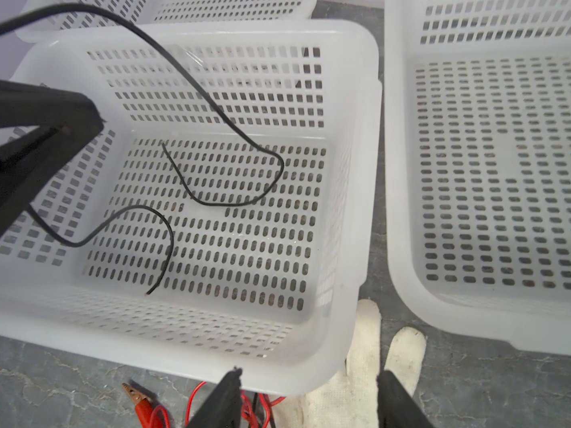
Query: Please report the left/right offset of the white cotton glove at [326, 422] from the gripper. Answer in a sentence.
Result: Measured sideways from the fingers, the position of the white cotton glove at [326, 422] is 16 millimeters right.
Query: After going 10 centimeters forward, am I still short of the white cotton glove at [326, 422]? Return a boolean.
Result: False
